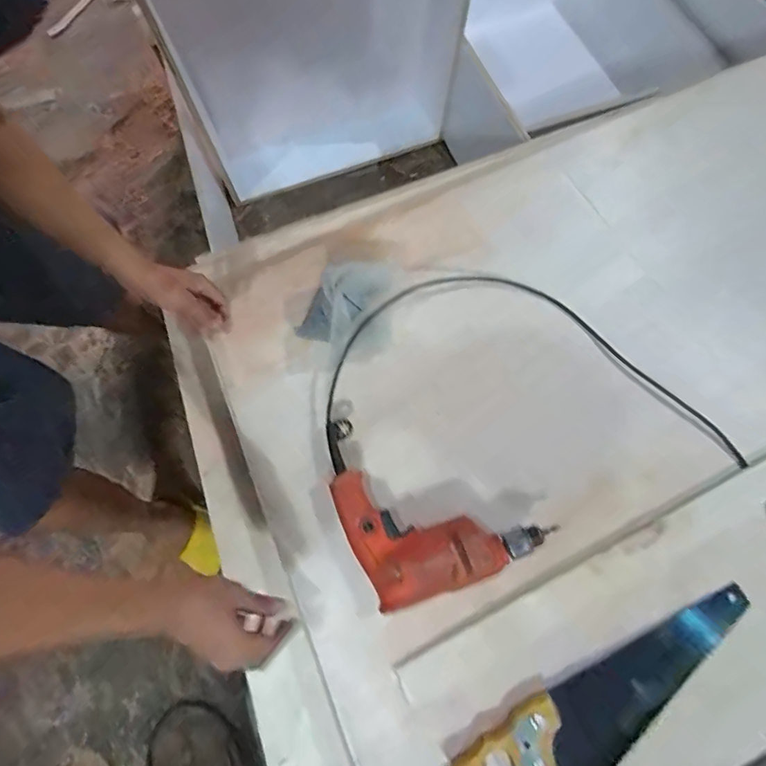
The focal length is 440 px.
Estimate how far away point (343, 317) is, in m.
0.643
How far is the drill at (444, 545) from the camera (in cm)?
55.5
